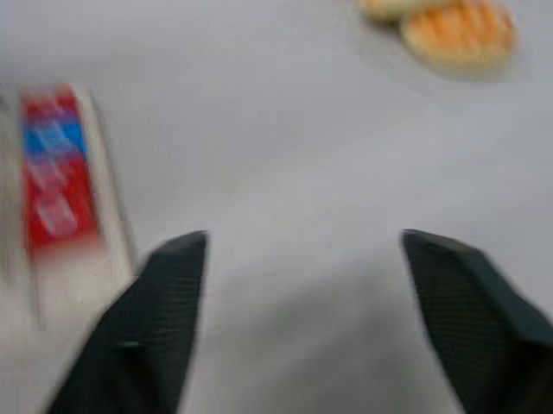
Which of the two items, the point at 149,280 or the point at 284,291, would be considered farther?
the point at 284,291

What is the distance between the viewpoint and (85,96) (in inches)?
8.80

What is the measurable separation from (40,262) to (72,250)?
14 millimetres

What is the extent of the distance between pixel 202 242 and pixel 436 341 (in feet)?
0.215

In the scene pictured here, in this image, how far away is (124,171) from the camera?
7.51 inches

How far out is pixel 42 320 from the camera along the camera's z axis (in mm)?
142

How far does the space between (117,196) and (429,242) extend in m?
0.153

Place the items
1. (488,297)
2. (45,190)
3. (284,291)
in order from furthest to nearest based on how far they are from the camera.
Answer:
(45,190) > (284,291) > (488,297)

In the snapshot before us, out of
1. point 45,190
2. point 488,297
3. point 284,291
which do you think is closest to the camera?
point 488,297

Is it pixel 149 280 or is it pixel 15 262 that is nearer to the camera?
pixel 149 280

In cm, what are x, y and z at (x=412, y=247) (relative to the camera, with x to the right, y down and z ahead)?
(4.0, 1.1, 9.7)

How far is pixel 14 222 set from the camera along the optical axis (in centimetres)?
16.5

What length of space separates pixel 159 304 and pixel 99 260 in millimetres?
111

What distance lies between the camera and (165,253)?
0.079m

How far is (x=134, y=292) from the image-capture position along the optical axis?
6.6 cm

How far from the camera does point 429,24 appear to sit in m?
0.259

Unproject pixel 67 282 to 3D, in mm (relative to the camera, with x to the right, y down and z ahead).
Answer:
(-92, 34, 152)

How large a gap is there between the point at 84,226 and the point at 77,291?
3.3 centimetres

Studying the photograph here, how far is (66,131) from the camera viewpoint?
20.0 centimetres

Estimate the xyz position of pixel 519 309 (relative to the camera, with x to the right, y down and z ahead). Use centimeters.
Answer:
(4.6, 1.9, 6.2)

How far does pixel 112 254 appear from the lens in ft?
0.525
